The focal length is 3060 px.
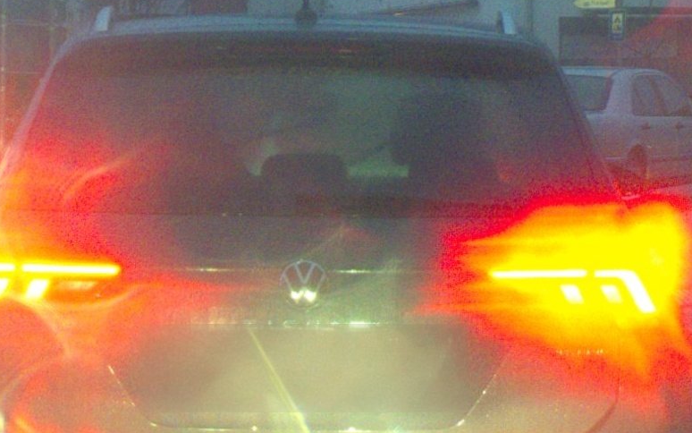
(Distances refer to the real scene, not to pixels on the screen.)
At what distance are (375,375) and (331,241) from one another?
11.6 inches

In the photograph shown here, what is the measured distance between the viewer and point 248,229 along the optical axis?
21.5 feet

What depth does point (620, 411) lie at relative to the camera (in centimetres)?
654

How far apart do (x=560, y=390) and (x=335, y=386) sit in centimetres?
47

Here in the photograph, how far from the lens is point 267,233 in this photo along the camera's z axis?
255 inches

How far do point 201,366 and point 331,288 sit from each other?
0.32 meters

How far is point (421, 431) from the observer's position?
256 inches

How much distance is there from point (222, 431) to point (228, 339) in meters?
0.20

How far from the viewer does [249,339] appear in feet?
21.5

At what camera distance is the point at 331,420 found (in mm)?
6500

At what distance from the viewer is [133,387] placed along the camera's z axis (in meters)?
6.51

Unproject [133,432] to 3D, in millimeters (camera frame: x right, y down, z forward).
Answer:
(-452, 455, 6515)

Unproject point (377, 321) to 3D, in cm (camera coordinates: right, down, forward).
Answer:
(7, 22, 652)

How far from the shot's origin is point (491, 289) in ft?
21.4

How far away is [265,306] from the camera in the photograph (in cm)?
649

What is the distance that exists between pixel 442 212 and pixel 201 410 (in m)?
0.66

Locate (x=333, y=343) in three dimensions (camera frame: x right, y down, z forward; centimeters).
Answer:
(-3, 27, 653)

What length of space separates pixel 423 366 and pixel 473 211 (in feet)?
1.13
